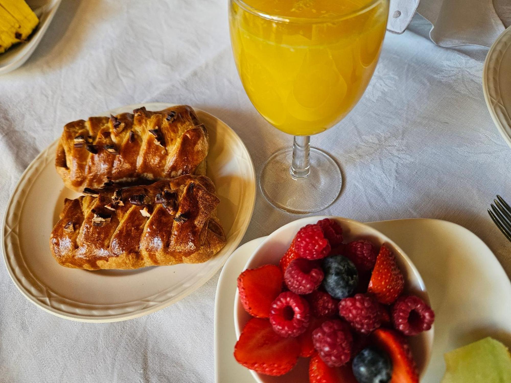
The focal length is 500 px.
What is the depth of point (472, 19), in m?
0.472
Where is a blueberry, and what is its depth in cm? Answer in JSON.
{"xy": [339, 276], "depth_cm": 27.3}
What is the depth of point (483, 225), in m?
0.357
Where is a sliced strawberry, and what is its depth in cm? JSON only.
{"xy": [265, 348], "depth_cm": 26.7}
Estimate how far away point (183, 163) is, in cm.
38.7
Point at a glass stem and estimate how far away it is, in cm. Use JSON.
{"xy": [301, 156], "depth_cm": 40.2}
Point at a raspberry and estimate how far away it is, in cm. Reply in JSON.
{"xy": [333, 342], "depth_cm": 25.4}
